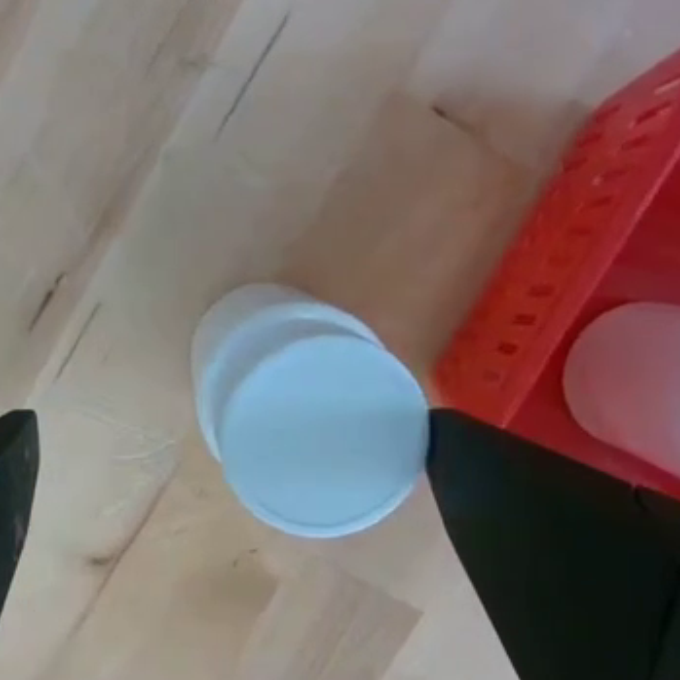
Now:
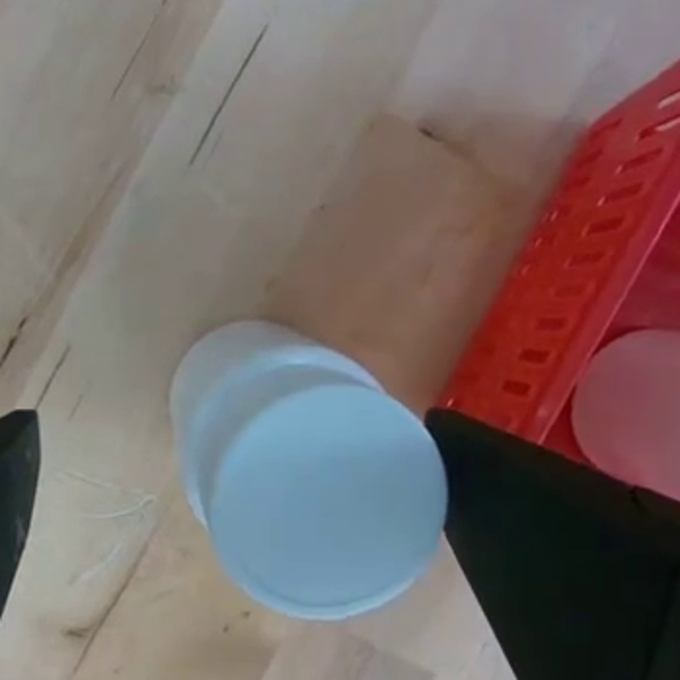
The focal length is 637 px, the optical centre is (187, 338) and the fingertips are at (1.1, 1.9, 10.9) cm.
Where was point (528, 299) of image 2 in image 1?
[524, 268]
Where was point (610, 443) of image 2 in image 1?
[596, 404]
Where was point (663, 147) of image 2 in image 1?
[654, 131]
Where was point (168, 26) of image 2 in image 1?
[201, 4]
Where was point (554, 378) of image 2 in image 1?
[539, 341]
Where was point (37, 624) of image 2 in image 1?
[63, 555]
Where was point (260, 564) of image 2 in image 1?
[270, 487]
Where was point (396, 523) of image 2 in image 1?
[378, 457]
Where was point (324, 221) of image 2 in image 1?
[341, 191]
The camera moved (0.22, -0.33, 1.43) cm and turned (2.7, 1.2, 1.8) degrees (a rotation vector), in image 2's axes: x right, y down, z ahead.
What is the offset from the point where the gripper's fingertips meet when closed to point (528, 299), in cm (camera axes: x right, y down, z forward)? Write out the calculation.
In image 1: (524, 268)
Lens distortion: small
Without the rotation = (524, 268) rotated by (-2.7, -1.2, -1.8) degrees = (504, 289)
Disparity in x = 504 - 528 = -24 px
Pixels from centre = 504 - 187 = 317 px
Depth = (focal length * move right - pixels from centre * move ahead) / disparity = (637 * 0.22 - 317 * 1.43) / (-24) = (140.14 - 453.31) / (-24) = -313.17 / (-24) = 13.0 cm
Right of the camera = (x - centre x) * depth / focal length = (528 - 187) * 13.0 / 637 = 7.0 cm
Down from the camera = (y - centre y) * depth / focal length = (299 - 338) * 13.0 / 637 = -0.8 cm
From the fingertips = (right, down, depth) - fingertips = (7.0, -0.8, 13.0) - (1.1, 1.9, 10.9) = (5.9, -2.7, 2.1) cm
Between the fingers? no
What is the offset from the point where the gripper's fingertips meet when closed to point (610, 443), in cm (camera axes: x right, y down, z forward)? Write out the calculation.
In image 1: (596, 404)
Lens distortion: small
Without the rotation = (596, 404) rotated by (-2.7, -1.2, -1.8) degrees = (582, 421)
Disparity in x = 582 - 610 = -28 px
Pixels from centre = 582 - 187 = 395 px
Depth = (focal length * move right - pixels from centre * move ahead) / disparity = (637 * 0.22 - 395 * 1.43) / (-28) = (140.14 - 564.85) / (-28) = -424.71 / (-28) = 15.2 cm
Right of the camera = (x - centre x) * depth / focal length = (610 - 187) * 15.2 / 637 = 10.1 cm
Down from the camera = (y - centre y) * depth / focal length = (443 - 338) * 15.2 / 637 = 2.5 cm
From the fingertips = (right, down, depth) - fingertips = (10.1, 2.5, 15.2) - (1.1, 1.9, 10.9) = (9.0, 0.6, 4.3) cm
Between the fingers? no
